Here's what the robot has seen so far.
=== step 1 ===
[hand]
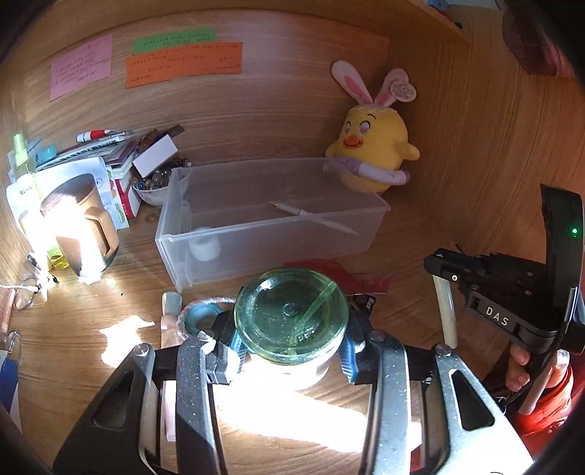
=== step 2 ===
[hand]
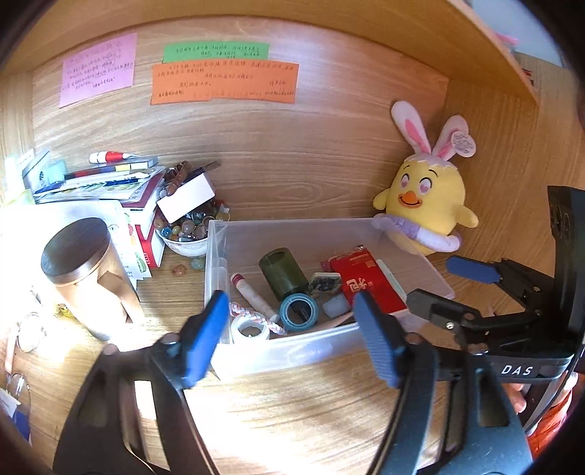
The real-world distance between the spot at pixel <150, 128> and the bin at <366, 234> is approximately 36.1 centimeters.
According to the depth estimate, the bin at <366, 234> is 32.8 centimeters from the camera.
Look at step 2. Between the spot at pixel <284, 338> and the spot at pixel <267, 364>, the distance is 5.1 centimeters.
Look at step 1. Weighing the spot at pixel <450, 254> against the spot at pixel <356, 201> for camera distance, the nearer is the spot at pixel <450, 254>.
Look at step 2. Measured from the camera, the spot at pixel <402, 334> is 7.4 centimeters away.
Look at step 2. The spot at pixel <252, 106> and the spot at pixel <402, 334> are 32.1 centimeters apart.
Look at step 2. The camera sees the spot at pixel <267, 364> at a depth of 17.8 centimeters.
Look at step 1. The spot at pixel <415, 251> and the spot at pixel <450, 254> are 13.1 centimeters apart.
